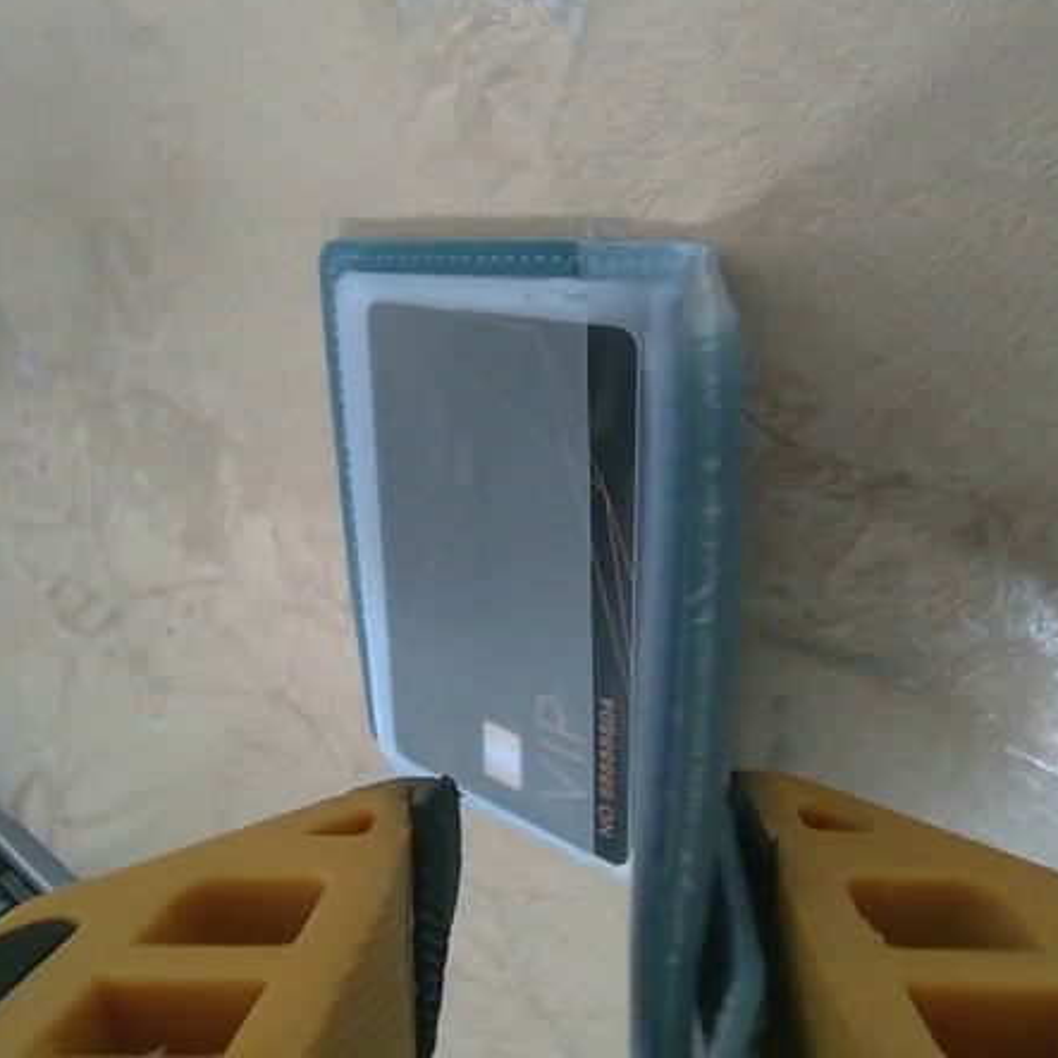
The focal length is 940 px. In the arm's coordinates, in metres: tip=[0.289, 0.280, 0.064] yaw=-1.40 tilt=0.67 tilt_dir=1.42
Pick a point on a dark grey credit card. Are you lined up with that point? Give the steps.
Dark grey credit card: at (505, 414)
Spot straight below the gripper: (814, 638)
Error right in the picture ≈ -0.046 m
Error up in the picture ≈ 0.029 m
Picture right, in the arm's axes = (cos(yaw), sin(yaw)) = (cos(-1.40), sin(-1.40)) = (0.170, -0.985)
Picture up, in the arm's axes = (-sin(yaw), cos(yaw)) = (0.985, 0.170)
Move = error right × picture right + error up × picture up = -0.046 × (0.170, -0.985) + 0.029 × (0.985, 0.170) = (0.021, 0.050) m
New position = tip + move = (0.289, 0.280) + (0.021, 0.050) = (0.310, 0.330) m
Length of the move = √(0.021² + 0.050²) = 0.054 m
Lined up (within 0.02 m)? 0.054 ≥ 0.02, so no
